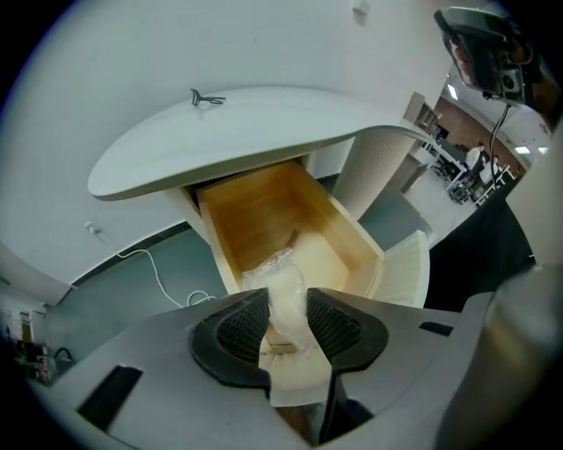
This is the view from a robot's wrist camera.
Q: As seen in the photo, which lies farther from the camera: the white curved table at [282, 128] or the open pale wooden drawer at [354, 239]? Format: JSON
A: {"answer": "open pale wooden drawer"}
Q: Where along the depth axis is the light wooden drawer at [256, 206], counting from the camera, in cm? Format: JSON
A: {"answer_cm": 33.8}
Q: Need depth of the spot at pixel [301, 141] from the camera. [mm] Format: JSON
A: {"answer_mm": 92}
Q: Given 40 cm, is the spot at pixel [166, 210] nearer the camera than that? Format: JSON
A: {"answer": false}
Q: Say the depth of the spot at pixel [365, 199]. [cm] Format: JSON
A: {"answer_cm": 76.6}
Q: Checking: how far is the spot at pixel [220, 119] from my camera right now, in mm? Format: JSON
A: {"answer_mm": 123}
